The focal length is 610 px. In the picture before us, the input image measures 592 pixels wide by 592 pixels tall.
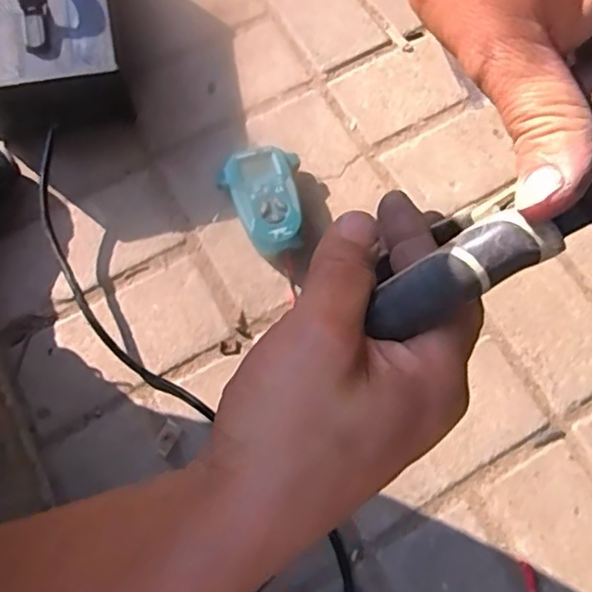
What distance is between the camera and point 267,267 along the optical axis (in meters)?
0.565

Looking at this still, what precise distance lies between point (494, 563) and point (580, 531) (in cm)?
7.8

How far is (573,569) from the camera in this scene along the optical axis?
519 millimetres

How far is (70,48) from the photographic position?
0.518 metres

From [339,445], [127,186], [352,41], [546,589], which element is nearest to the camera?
[339,445]

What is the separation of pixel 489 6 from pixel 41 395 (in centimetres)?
48.4

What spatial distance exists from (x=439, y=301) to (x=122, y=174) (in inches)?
18.28

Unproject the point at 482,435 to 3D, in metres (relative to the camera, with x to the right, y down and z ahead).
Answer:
(0.157, 0.117, 0.543)

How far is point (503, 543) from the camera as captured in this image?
1.705ft

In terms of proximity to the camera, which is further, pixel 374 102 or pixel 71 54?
pixel 374 102

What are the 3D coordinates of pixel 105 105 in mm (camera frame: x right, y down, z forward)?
(-181, -182, 553)

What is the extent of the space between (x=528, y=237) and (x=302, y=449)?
9.3 centimetres

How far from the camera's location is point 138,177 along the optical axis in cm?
58.6

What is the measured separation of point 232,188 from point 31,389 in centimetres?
25.2

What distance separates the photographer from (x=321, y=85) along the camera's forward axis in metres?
0.627

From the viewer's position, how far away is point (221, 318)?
1.813 feet

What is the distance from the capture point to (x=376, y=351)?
0.201 meters

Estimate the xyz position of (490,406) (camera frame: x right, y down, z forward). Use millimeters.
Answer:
(167, 93, 549)

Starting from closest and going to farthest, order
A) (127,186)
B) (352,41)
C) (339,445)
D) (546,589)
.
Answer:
(339,445) < (546,589) < (127,186) < (352,41)

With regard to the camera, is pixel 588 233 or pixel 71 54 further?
pixel 588 233

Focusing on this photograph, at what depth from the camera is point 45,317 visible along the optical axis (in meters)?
0.550

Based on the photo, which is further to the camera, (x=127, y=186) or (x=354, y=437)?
(x=127, y=186)

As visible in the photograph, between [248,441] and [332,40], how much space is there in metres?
0.558
